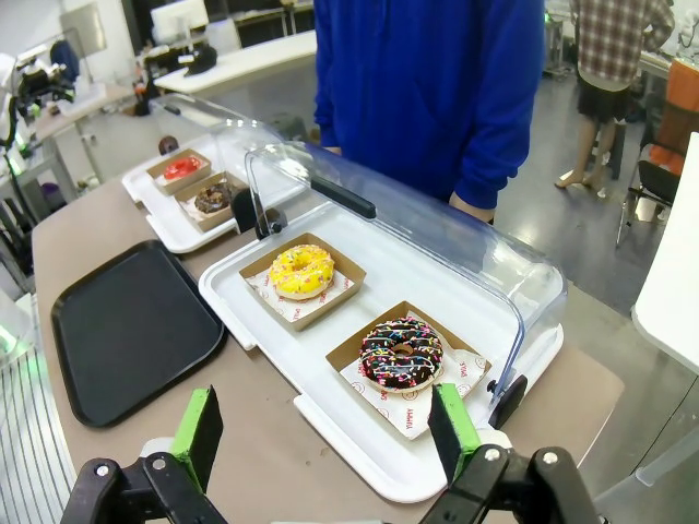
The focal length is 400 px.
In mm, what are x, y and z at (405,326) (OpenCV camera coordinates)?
(65, 66, 451)

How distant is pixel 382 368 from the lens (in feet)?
1.369

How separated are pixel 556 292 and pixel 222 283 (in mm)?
465

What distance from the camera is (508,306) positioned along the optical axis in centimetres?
29.8

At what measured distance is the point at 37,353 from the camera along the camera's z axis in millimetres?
656

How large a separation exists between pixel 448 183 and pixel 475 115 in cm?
15.5

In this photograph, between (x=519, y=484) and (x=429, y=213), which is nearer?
(x=519, y=484)

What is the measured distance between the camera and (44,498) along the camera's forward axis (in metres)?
0.438

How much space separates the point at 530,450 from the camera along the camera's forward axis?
364 millimetres

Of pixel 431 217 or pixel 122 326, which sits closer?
pixel 431 217

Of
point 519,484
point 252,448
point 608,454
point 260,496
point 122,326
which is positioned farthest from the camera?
point 608,454

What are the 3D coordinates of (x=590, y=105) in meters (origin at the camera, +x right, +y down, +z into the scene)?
(1.345, -0.922, 1.784)

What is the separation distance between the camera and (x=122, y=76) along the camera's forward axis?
166.68 inches

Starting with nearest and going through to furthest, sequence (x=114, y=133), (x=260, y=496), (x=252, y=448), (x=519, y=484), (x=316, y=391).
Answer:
(x=519, y=484) → (x=260, y=496) → (x=252, y=448) → (x=316, y=391) → (x=114, y=133)

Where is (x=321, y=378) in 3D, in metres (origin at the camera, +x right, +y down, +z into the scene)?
(-0.034, 0.129, 0.457)

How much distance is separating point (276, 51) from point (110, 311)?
1.828m

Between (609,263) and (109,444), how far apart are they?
2062 mm

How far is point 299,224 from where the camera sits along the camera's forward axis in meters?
0.656

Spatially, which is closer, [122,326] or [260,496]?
[260,496]

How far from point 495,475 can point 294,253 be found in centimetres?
50.6

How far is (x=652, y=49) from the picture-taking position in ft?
5.120

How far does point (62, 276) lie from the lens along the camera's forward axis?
0.661m

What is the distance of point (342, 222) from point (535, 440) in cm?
46.3
